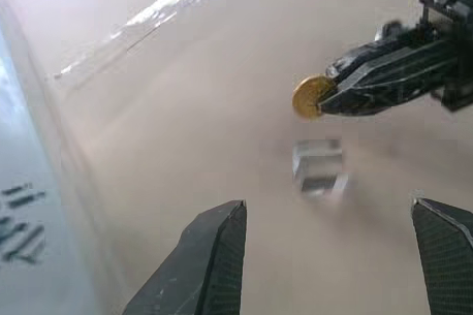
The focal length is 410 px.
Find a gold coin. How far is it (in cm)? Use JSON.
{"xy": [308, 96], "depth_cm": 23.3}
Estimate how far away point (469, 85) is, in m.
0.223
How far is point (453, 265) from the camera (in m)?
0.079
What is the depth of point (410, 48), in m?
0.222
